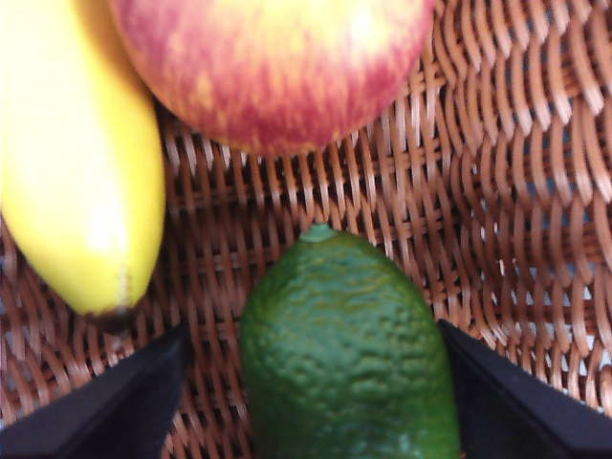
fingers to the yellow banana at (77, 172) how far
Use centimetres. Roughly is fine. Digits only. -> 7
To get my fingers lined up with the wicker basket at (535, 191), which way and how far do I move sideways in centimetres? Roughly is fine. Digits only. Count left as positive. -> -6
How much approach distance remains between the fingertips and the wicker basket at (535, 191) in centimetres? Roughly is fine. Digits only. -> 1
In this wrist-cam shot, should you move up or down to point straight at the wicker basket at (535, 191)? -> up
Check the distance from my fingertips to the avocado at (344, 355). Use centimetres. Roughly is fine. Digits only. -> 3
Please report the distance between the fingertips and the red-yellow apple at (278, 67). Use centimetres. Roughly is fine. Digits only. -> 7
